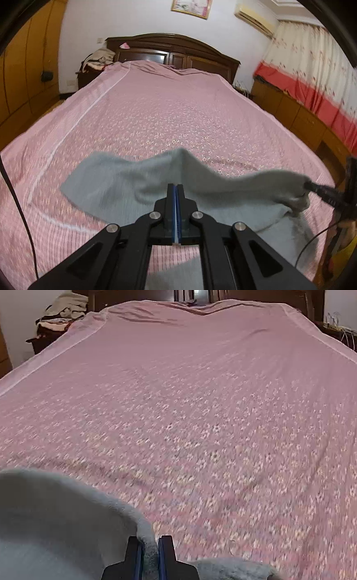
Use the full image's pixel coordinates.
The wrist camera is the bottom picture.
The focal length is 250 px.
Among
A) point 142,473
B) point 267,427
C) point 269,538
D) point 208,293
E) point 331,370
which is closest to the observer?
point 269,538

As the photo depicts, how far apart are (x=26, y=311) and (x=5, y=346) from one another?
1.492ft

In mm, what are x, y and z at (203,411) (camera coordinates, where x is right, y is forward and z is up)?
(41, 408, 38)

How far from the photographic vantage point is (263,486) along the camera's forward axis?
268 millimetres

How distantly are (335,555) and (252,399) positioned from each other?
30.9 centimetres

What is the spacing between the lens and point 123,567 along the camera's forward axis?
0.274ft

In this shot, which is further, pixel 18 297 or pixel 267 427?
pixel 18 297

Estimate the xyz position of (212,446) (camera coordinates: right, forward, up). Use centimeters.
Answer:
(4.4, 32.9, -1.5)

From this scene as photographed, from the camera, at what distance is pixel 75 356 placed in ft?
2.799

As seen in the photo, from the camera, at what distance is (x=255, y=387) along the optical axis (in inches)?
19.30

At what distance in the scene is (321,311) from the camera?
1649mm

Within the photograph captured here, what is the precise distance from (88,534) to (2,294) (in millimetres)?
2770

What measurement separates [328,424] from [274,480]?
0.604 feet

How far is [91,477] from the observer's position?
290 millimetres

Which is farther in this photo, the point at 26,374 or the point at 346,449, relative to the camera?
the point at 26,374

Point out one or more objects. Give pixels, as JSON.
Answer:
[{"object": "pants", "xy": [37, 515]}]

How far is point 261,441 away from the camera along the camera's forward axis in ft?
1.098

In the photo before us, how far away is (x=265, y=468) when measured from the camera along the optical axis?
11.43 inches
